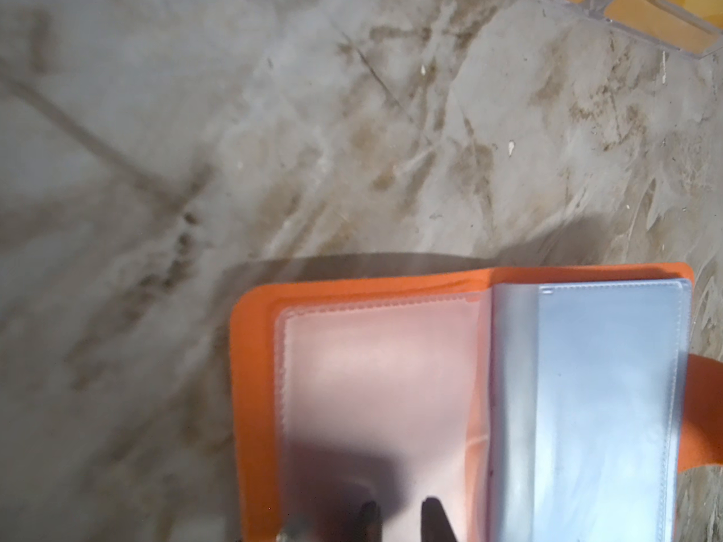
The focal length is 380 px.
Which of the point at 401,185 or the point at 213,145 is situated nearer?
the point at 213,145

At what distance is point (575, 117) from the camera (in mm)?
134

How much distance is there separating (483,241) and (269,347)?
0.070 metres

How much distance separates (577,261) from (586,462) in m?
0.067

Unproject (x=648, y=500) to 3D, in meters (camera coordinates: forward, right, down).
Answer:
(0.114, 0.097, 0.072)

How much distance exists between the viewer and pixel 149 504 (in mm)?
72

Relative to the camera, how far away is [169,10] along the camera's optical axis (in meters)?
0.074

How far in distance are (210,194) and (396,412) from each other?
6.1cm

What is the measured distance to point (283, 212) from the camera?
3.30 inches

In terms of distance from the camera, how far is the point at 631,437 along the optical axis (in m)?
0.111

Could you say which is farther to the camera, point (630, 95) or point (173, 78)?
point (630, 95)

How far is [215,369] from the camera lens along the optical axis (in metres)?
0.078

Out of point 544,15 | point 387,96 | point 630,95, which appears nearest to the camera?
point 387,96

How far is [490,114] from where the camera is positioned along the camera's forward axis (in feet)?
0.370

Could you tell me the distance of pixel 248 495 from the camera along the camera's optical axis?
0.076 meters

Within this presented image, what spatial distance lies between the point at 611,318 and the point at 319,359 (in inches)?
3.49

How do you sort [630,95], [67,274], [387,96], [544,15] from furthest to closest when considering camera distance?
1. [630,95]
2. [544,15]
3. [387,96]
4. [67,274]

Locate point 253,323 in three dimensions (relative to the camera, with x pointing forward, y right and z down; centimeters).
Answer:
(7.5, -2.0, 1.0)

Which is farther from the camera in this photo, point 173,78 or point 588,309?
point 588,309

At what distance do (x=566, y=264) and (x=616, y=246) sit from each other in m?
0.037

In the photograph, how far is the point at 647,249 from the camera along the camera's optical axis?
0.166 m

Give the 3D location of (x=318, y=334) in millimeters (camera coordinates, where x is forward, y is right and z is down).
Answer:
(81, -9, 13)

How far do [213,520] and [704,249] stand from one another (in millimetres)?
263
